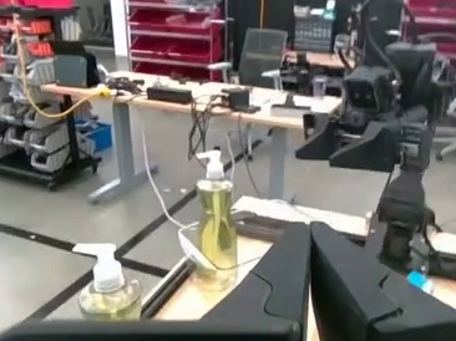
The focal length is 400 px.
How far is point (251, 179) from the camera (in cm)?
322.6
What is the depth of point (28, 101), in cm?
262.9
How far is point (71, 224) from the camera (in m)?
2.50
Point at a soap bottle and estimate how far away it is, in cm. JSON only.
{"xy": [213, 274], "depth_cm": 65.0}
